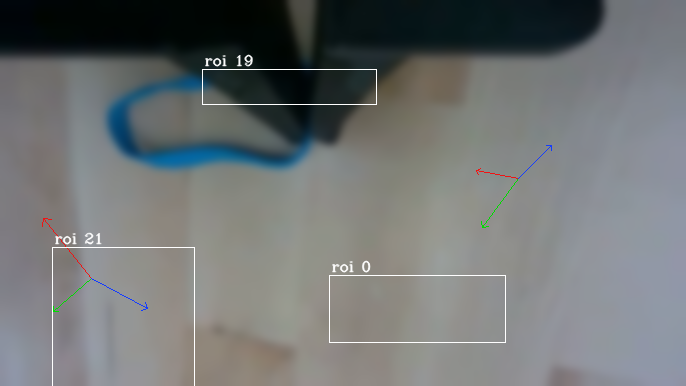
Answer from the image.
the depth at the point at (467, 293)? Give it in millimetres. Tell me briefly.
Estimated at 111 mm.
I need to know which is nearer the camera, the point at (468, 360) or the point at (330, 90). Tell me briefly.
The point at (330, 90).
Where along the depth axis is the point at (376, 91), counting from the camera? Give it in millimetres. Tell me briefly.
The point at (376, 91) sits about 103 mm away.
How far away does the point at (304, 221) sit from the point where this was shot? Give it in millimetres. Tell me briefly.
Approximately 114 mm.
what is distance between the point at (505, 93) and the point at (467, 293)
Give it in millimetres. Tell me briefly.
Around 62 mm.
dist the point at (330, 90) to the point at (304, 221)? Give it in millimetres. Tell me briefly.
I get 54 mm.
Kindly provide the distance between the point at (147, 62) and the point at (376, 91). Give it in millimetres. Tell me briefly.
Roughly 75 mm.
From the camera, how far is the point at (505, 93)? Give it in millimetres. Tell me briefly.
I'd say 98 mm.
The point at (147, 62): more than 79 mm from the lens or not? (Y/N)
Y
